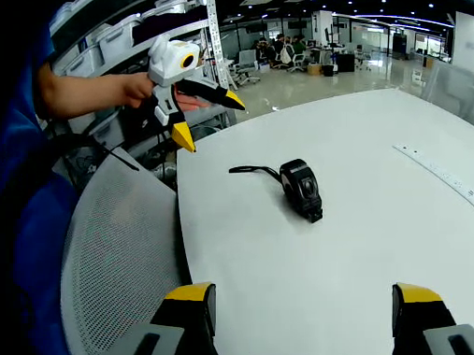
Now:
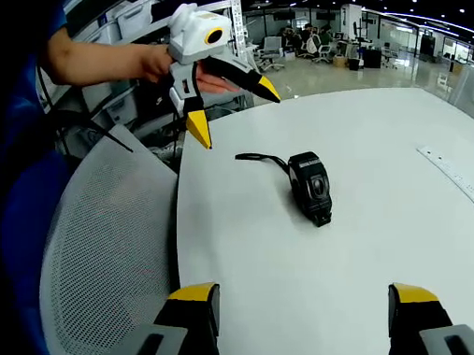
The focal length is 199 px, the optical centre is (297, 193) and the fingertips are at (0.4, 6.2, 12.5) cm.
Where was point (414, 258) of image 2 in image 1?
[402, 245]
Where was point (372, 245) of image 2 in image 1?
[362, 236]
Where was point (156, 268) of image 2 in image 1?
[167, 277]
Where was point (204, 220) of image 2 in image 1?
[207, 229]
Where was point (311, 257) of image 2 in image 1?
[309, 250]
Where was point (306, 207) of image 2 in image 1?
[299, 207]
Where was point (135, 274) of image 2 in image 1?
[148, 283]
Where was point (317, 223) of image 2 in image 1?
[311, 220]
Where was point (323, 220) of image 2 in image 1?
[315, 216]
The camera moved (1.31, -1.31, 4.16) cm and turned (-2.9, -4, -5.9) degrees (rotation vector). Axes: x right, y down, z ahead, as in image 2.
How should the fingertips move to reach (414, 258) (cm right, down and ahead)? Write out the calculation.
Same point in image 1: (402, 245)
Lens distortion: too large to triangulate
Depth by eye ≈ 25.0 cm
Right of the camera ≈ 17.7 cm
Down from the camera ≈ 9.8 cm
From the fingertips = (right, down, depth) - fingertips = (17.7, 9.8, 25.0) - (0.4, 6.2, 12.5) = (17.3, 3.6, 12.5) cm
Would the fingertips close on that exact spot? no
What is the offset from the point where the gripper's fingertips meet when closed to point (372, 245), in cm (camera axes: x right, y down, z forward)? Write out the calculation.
Same point in image 1: (362, 236)
Lens distortion: too large to triangulate
Depth by eye ≈ 27.4 cm
Right of the camera ≈ 11.2 cm
Down from the camera ≈ 7.7 cm
From the fingertips = (right, down, depth) - fingertips = (11.2, 7.7, 27.4) - (0.4, 6.2, 12.5) = (10.8, 1.5, 14.9) cm
Would the fingertips close on that exact spot? no
